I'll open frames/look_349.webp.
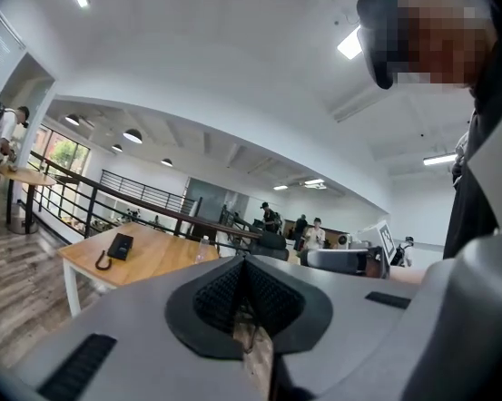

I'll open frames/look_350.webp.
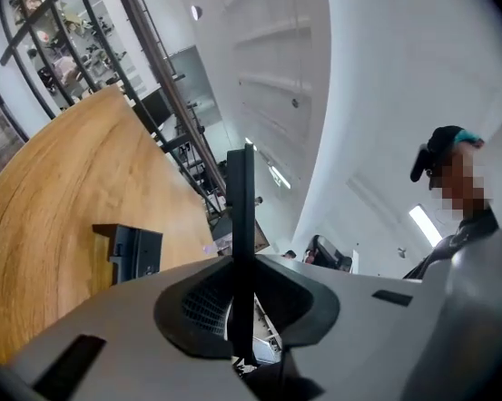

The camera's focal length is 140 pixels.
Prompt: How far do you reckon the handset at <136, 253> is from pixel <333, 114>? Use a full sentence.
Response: The handset at <136, 253> and pixel <333, 114> are 1.58 m apart.

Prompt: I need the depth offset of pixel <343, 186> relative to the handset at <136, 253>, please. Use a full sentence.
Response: Subtracting the depth of the handset at <136, 253> from that of pixel <343, 186> gives 2.53 m.

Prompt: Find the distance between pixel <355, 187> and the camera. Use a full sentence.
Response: Pixel <355, 187> is at a depth of 2.41 m.

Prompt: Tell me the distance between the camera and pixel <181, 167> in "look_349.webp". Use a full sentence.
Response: The distance between the lens and pixel <181, 167> in "look_349.webp" is 6.23 m.

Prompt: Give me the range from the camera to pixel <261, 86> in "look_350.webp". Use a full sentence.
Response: The depth of pixel <261, 86> in "look_350.webp" is 3.38 m.

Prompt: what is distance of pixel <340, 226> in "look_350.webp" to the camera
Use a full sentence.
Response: The depth at pixel <340, 226> in "look_350.webp" is 3.40 m.

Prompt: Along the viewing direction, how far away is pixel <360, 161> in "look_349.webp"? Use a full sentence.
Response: From the lens, pixel <360, 161> in "look_349.webp" is about 2.24 m away.

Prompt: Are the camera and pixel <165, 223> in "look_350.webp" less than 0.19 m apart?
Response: No.

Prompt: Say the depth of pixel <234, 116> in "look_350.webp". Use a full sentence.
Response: Along the camera's viewing axis, pixel <234, 116> in "look_350.webp" is 5.57 m out.

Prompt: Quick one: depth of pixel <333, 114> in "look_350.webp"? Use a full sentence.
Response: Relative to the camera, pixel <333, 114> in "look_350.webp" sits at a depth of 1.05 m.

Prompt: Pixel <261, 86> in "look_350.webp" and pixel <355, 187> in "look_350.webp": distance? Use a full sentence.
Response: The real-world distance between pixel <261, 86> in "look_350.webp" and pixel <355, 187> in "look_350.webp" is approximately 3.82 m.

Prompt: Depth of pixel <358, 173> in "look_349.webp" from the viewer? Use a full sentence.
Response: Pixel <358, 173> in "look_349.webp" appears at a camera distance of 2.19 m.

